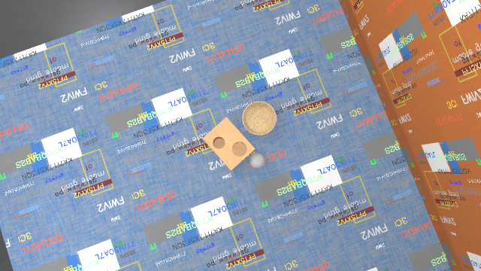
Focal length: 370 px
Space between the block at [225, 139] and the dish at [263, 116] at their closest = 2 cm
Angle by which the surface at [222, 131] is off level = 0 deg
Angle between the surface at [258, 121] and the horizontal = 0 deg
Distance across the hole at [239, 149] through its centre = 4 cm
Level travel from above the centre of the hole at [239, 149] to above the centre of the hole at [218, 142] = 6 cm
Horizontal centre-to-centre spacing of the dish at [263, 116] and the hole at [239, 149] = 11 cm
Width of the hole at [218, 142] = 3 cm
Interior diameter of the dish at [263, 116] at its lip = 9 cm
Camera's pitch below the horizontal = 84 deg
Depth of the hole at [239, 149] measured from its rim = 2 cm
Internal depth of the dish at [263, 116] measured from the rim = 1 cm
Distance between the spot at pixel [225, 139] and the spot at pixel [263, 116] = 15 cm
